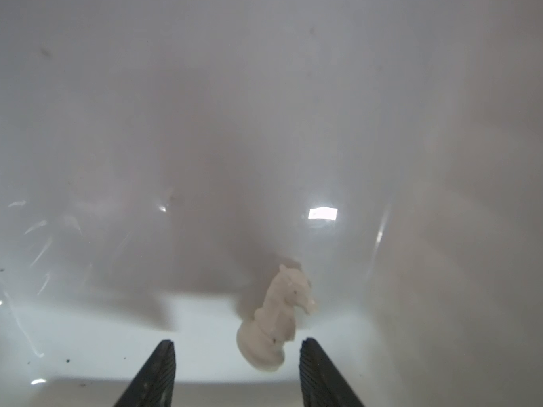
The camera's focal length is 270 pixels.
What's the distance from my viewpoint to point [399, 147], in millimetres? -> ~75 mm
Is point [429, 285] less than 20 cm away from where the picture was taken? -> Yes
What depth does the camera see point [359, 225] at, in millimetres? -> ~86 mm
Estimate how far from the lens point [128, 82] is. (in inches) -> ~2.4 in
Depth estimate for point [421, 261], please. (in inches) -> ~3.2 in
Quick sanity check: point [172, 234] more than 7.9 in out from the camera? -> No
